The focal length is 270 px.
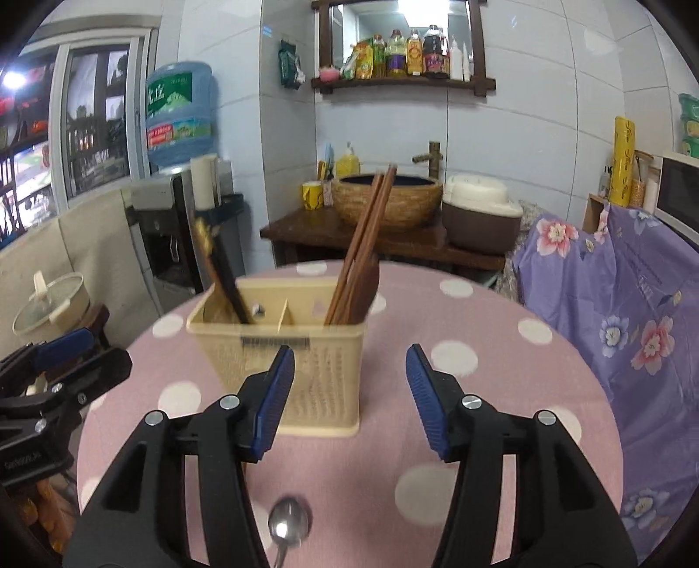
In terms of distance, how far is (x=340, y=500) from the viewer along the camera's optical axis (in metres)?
0.190

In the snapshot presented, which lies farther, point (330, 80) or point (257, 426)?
point (330, 80)

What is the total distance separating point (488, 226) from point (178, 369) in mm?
720

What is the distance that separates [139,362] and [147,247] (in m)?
0.741

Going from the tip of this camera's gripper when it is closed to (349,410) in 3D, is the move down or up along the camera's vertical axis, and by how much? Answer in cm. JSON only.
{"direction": "down", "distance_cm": 8.5}

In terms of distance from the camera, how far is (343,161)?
1.066 metres

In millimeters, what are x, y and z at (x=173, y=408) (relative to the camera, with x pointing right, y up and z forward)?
(-232, -166, 268)

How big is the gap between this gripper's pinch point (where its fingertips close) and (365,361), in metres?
0.241

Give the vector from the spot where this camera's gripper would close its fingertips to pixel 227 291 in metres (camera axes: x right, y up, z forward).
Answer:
(-0.115, 0.028, 0.103)

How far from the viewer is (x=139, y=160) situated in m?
0.766

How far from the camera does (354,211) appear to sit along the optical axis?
0.797 meters

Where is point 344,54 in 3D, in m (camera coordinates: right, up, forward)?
(-0.024, 1.031, 0.896)

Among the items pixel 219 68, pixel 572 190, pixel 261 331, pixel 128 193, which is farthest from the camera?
pixel 572 190

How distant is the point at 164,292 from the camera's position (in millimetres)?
924

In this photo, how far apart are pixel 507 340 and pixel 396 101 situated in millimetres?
1014

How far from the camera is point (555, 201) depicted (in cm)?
87.0

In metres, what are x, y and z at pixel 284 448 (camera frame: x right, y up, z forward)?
(-0.070, -0.177, 0.241)

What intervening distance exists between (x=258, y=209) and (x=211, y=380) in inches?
29.40

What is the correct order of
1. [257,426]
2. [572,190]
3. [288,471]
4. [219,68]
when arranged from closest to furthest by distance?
[257,426], [288,471], [219,68], [572,190]

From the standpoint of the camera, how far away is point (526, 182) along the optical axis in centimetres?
89.4

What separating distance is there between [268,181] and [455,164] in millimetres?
748

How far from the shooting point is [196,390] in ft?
0.983

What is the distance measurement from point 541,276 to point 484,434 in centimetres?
70.5

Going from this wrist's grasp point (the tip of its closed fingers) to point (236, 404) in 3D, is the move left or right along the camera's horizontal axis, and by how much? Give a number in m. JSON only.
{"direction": "left", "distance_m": 0.037}

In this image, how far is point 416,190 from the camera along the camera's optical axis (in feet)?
2.375

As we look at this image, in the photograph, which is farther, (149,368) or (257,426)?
(149,368)

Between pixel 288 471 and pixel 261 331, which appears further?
pixel 288 471
